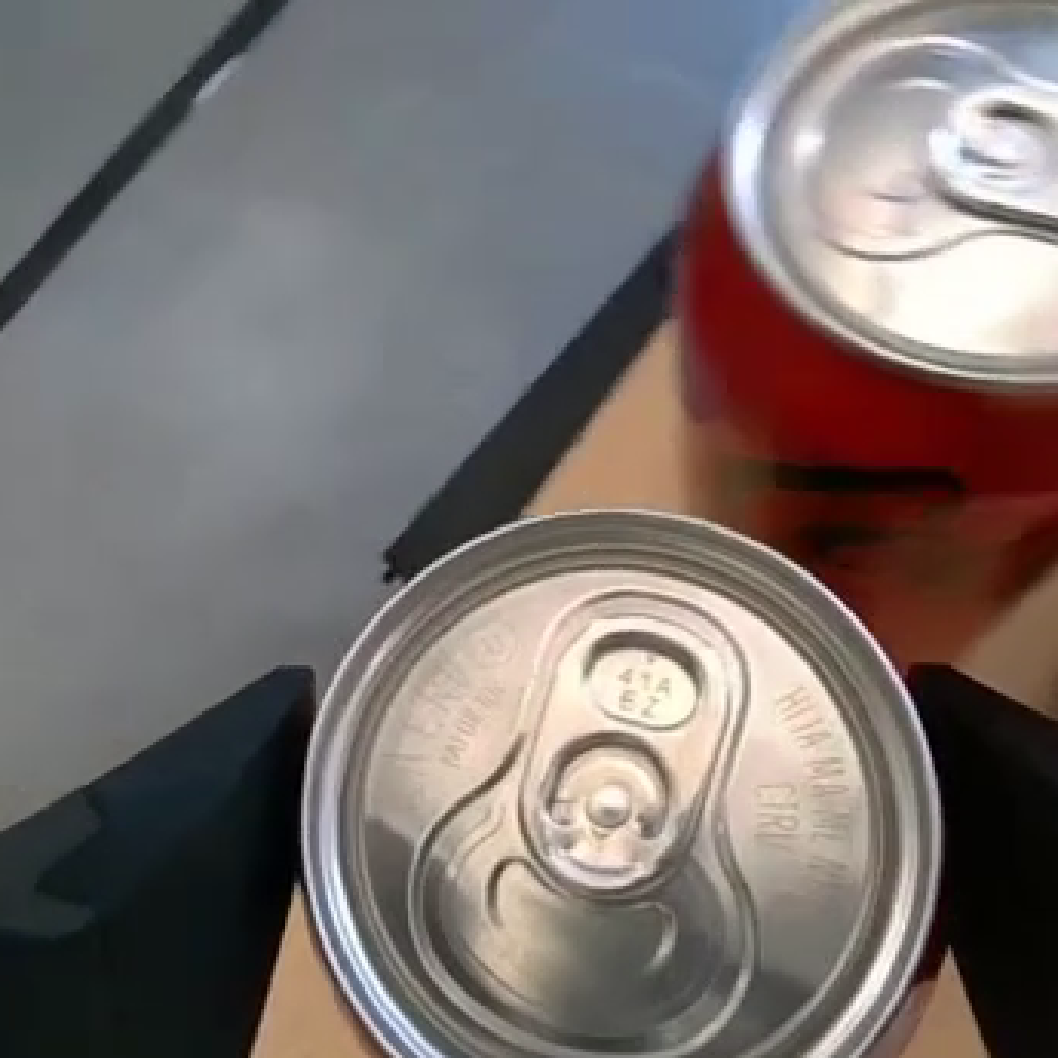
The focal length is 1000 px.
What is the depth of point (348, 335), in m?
1.407
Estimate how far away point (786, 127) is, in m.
0.096
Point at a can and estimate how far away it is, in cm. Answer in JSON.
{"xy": [621, 786], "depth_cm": 8.9}
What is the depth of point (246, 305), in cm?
145.4
